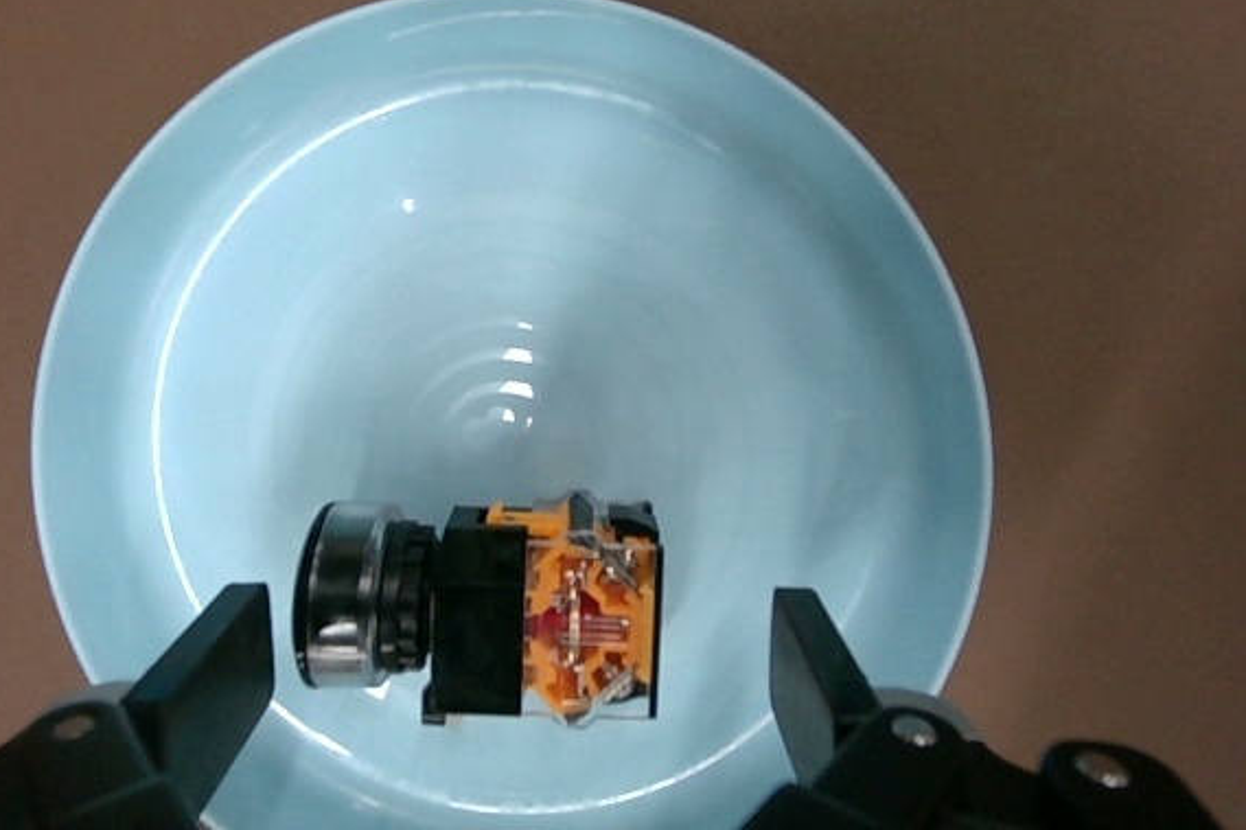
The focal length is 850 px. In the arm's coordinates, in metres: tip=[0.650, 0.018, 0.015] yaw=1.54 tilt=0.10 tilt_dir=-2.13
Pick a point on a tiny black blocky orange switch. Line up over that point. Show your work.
Tiny black blocky orange switch: at (485, 612)
Where the gripper would land: (520, 634)
Offset right in the image ~ -0.004 m
Offset up in the image ~ 0.010 m
Image right, in the arm's axes = (cos(yaw), sin(yaw)) = (cos(1.54), sin(1.54)) = (0.031, 1.000)
Image up, in the arm's axes = (-sin(yaw), cos(yaw)) = (-1.000, 0.031)
Move = offset right * image right + offset up * image up = -0.004 * (0.031, 1.000) + 0.010 * (-1.000, 0.031) = (-0.010, -0.004) m
Goal = tip + move = (0.650, 0.018) + (-0.010, -0.004) = (0.640, 0.014) m
Length of the move = sqrt((-0.010)**2 + (-0.004)**2) = 0.011 m
Lined up before the move (within 0.02 m)? 0.011 < 0.02, so yes
